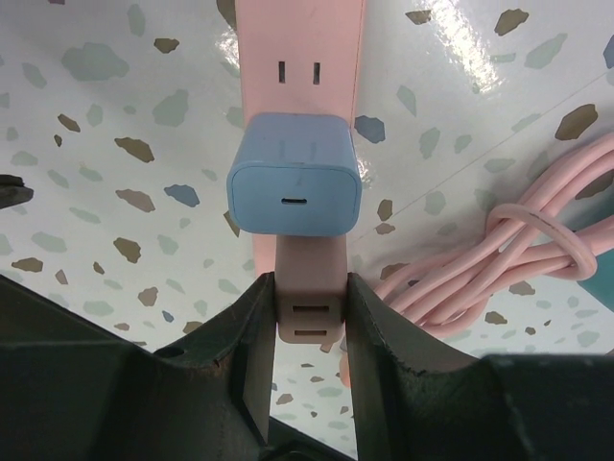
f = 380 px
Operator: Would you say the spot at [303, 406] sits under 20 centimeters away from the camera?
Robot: no
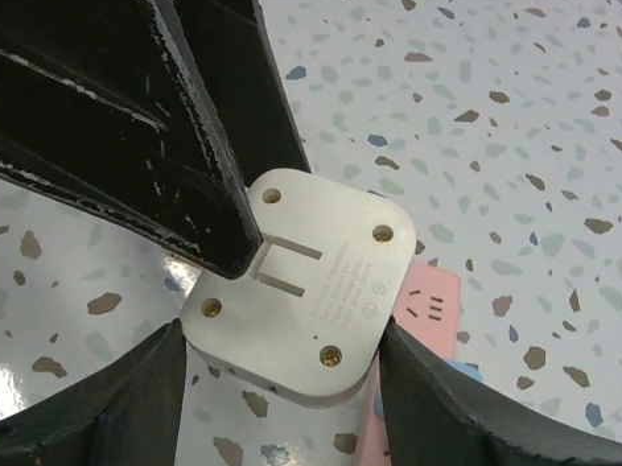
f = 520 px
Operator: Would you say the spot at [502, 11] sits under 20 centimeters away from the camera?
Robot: no
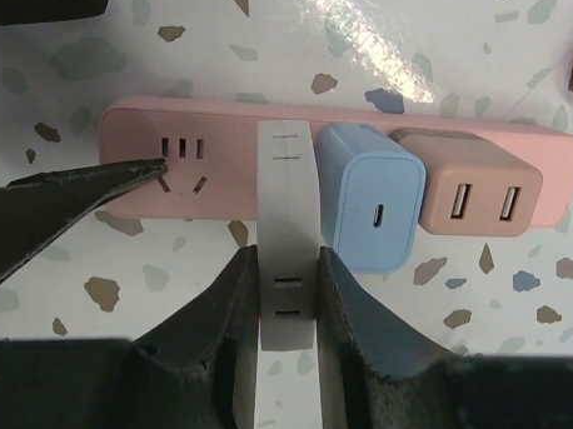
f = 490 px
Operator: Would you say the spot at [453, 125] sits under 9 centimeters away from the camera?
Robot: no
